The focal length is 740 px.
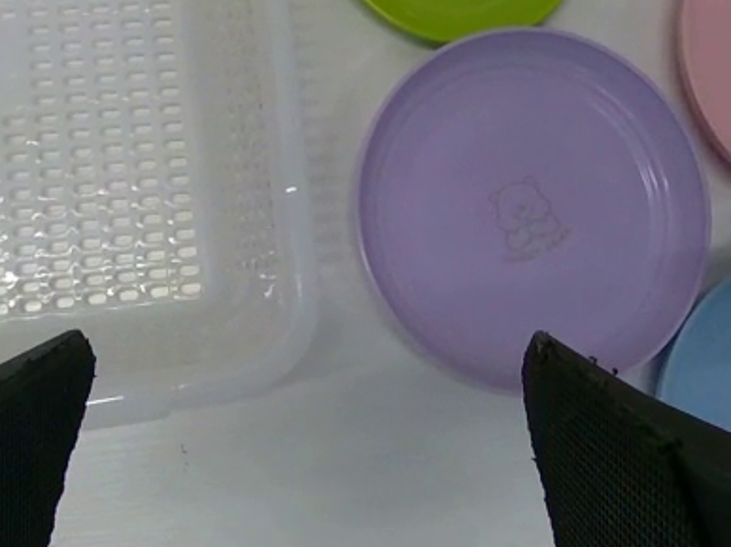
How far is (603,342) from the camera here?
0.419 m

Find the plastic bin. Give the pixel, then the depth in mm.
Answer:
(276, 180), 295 mm

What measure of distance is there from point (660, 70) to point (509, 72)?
9.6cm

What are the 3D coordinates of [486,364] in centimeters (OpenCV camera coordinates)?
(6.5, 4.9, 40.5)

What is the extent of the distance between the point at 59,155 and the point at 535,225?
0.257 m

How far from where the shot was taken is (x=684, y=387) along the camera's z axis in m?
0.421

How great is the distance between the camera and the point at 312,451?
1.258 ft

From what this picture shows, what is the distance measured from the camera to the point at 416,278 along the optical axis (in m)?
0.402

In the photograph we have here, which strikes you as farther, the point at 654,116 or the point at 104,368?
the point at 654,116

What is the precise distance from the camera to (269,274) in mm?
305

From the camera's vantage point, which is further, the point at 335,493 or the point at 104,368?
the point at 335,493

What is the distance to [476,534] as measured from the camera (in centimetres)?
39.6

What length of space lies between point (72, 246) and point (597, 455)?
319mm

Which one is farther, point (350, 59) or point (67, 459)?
point (350, 59)

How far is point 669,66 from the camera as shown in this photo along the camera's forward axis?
44.6 centimetres

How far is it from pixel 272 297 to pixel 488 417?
0.160 m

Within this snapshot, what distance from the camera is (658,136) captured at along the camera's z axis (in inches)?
17.05

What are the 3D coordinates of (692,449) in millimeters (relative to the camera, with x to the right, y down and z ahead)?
(38, 21, 88)
